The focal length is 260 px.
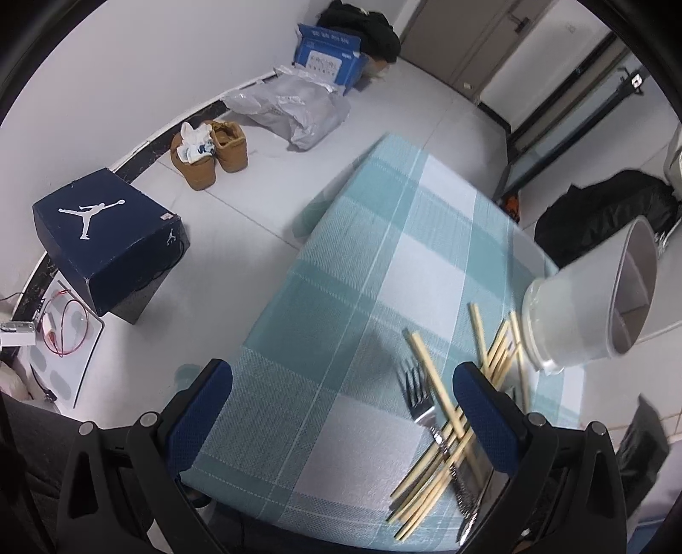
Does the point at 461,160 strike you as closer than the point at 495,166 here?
Yes

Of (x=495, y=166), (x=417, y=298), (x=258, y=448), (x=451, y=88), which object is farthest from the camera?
(x=451, y=88)

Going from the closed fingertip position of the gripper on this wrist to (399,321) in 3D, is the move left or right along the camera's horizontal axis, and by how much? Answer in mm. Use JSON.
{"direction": "right", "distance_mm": 44}

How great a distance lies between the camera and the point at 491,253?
25.2 cm

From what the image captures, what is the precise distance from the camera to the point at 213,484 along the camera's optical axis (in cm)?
11.4

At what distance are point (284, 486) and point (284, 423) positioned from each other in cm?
4.4

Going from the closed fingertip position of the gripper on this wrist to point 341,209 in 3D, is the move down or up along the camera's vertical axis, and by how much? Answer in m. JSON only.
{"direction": "up", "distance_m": 0.101}

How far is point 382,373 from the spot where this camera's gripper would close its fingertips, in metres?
0.056

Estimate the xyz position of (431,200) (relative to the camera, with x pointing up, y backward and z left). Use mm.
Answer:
(93, -246, -93)

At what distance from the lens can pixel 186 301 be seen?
20.62 inches

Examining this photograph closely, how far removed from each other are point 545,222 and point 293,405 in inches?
31.55

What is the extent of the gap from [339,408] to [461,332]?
0.397 ft

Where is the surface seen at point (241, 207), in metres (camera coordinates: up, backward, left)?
(0.223, -0.643, 0.262)

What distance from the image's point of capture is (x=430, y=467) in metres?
0.156

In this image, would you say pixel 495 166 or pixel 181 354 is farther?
pixel 495 166

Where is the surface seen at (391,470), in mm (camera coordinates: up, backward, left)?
(-126, -151, -36)

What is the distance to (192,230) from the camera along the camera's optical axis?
58.0 centimetres

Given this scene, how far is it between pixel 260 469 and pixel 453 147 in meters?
1.456

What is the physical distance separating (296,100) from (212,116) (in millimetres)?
310

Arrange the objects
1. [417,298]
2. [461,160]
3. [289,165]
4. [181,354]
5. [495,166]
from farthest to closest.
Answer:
[495,166], [461,160], [289,165], [181,354], [417,298]

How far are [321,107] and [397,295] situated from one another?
80.5cm

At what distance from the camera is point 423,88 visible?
1.366 metres

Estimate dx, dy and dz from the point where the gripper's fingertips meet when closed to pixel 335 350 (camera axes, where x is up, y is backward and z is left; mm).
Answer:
(-4, -37, 3)

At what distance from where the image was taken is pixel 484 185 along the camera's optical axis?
108.3 centimetres

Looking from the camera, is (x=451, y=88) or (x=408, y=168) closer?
(x=408, y=168)

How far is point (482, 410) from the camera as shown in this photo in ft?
0.252

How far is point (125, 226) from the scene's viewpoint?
0.369 m
